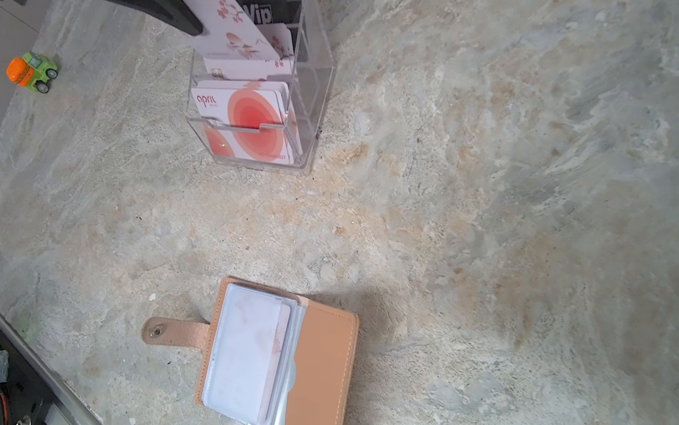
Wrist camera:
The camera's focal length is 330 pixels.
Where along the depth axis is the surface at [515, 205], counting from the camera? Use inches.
8.8

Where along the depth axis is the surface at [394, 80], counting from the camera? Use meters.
0.282

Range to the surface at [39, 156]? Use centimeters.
45.9

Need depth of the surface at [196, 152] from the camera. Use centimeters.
34.7

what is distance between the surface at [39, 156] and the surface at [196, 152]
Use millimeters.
289

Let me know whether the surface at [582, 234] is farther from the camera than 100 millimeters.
yes

